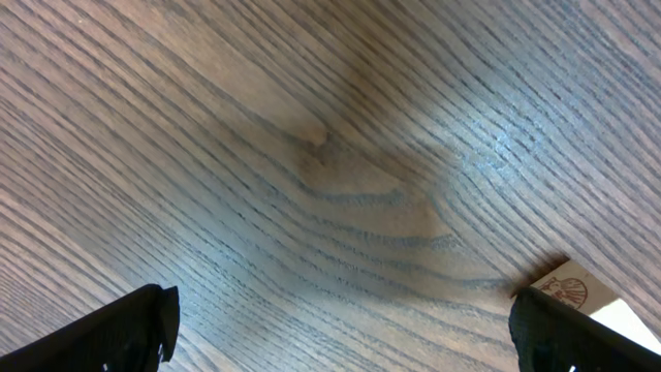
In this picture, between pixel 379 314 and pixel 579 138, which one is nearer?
pixel 579 138

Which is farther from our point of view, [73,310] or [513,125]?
[73,310]

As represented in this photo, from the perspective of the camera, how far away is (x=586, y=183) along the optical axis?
13.2 cm

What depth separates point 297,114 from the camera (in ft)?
0.45

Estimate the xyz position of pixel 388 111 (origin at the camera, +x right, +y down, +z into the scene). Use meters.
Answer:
(0.022, -0.030, 0.133)

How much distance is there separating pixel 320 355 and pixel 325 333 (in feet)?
0.04

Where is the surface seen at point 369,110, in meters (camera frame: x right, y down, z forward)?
(0.015, -0.031, 0.133)

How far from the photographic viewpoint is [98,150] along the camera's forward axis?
0.494 ft

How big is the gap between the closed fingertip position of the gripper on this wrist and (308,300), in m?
0.07

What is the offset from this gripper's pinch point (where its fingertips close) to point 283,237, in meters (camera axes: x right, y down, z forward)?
(-0.021, -0.011, 0.055)

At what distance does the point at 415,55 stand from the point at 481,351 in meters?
0.13

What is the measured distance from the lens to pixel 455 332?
15.3cm

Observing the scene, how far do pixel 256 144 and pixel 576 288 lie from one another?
143 millimetres

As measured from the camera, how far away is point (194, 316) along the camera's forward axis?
166 mm

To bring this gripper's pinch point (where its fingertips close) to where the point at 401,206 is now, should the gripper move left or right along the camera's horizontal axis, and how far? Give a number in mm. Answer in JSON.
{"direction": "right", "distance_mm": 30}

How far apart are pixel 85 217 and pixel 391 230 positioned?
14.5 centimetres

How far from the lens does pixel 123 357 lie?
78mm

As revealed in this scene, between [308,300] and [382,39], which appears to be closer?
[382,39]

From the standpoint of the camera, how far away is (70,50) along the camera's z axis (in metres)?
0.14

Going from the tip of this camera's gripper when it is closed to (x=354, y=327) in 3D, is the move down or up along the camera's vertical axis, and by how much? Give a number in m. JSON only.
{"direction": "down", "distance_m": 0.032}

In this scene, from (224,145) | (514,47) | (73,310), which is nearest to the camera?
(514,47)

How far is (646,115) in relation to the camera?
124mm

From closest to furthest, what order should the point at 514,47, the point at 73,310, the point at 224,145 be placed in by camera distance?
the point at 514,47 < the point at 224,145 < the point at 73,310

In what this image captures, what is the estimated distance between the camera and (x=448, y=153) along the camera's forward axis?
0.440ft

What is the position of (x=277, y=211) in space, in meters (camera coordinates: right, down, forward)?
(-0.024, 0.011, 0.148)

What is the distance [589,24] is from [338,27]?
0.09 m
